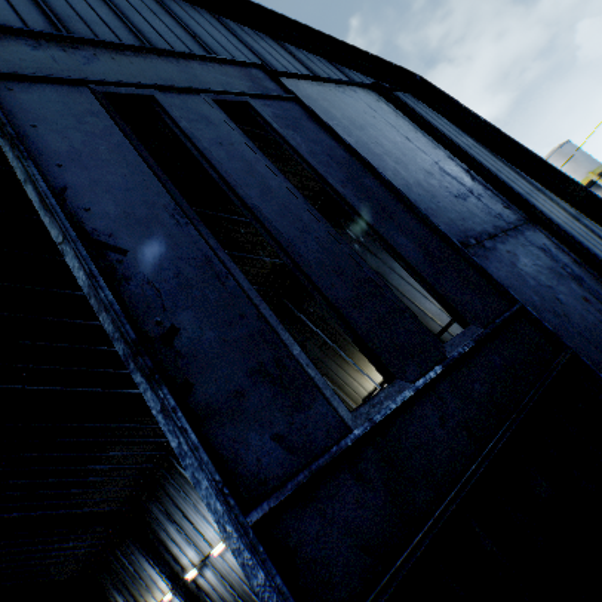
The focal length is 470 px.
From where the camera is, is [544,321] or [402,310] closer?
[402,310]

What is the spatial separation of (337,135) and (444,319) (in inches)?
349

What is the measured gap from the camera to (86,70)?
4937 millimetres

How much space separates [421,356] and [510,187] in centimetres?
627

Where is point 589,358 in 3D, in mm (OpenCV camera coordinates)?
(3565, 663, 6298)

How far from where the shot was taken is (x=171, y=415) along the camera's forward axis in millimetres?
2869

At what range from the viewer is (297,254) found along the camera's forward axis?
454 cm

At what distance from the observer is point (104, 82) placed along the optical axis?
4868 millimetres

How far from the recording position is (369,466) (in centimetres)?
338

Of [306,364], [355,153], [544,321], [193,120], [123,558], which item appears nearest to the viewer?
[306,364]

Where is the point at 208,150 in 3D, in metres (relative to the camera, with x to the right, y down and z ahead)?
(-1.03, -1.67, 5.01)

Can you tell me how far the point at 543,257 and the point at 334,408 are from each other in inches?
235

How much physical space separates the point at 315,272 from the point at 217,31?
631cm

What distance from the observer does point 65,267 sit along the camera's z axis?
1398 cm

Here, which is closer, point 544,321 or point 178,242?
point 178,242

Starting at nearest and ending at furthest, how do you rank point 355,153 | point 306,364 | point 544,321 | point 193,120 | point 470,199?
point 306,364 → point 193,120 → point 544,321 → point 355,153 → point 470,199

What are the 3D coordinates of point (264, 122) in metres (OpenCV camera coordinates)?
(-0.50, -2.47, 6.26)

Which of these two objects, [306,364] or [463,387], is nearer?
[306,364]

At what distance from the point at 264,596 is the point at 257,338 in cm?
156

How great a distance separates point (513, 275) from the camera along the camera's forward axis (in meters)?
6.94

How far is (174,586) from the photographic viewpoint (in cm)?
2964

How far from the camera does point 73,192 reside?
3.65m

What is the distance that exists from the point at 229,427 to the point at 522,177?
10254 mm
